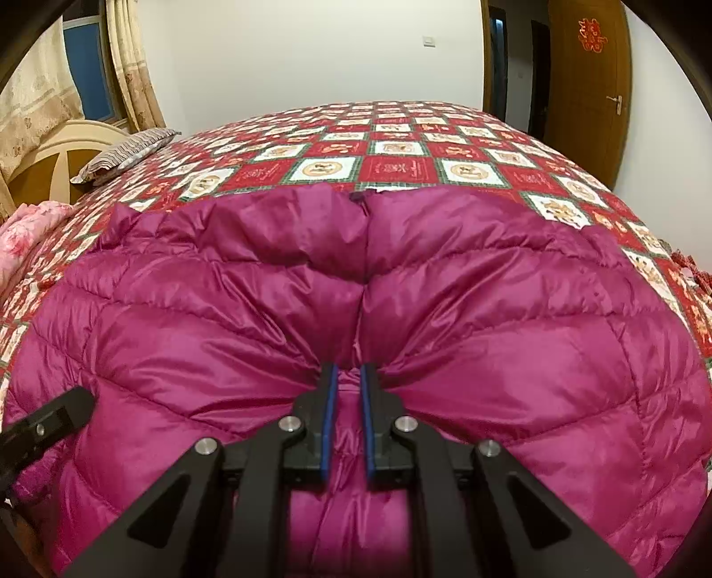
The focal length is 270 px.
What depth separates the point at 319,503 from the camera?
3.11 inches

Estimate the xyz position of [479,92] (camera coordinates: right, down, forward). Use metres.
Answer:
(0.810, -1.314, 1.179)

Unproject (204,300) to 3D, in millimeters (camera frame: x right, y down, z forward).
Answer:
(-83, -1, 140)

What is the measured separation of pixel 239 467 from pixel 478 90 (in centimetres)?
194.6

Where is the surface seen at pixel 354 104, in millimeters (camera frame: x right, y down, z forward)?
(22, -771, 856)

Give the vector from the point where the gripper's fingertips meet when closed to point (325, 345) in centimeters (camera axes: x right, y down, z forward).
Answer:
(-1.3, -1.5, 0.9)

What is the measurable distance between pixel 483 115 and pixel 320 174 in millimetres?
751

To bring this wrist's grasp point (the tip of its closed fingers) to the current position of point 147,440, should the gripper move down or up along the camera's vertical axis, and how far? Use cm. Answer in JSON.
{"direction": "down", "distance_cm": 3.0}

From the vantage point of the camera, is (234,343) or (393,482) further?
(234,343)

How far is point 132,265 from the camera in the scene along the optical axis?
16.4 centimetres

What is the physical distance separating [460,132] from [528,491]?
0.601 metres

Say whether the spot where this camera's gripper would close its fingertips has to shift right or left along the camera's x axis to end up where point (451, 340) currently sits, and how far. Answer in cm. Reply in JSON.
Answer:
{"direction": "right", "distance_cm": 4.8}

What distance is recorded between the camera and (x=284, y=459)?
0.066 metres

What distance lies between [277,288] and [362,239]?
0.055 metres

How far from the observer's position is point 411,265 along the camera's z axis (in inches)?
5.81

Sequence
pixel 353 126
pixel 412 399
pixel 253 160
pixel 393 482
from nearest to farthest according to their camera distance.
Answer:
pixel 393 482 < pixel 412 399 < pixel 253 160 < pixel 353 126

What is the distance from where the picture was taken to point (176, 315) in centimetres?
13.5

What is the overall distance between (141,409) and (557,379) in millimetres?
206

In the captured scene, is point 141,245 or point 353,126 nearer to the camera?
point 141,245

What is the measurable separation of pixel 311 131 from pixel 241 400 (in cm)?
57.8

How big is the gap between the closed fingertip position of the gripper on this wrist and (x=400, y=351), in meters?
0.027

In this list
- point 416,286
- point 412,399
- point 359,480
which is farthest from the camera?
point 416,286

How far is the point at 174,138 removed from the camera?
1076 mm

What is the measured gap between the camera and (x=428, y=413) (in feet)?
0.346

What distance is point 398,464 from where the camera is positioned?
0.066m

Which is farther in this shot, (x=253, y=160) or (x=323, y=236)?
(x=253, y=160)

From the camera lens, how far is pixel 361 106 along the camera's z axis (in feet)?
2.560
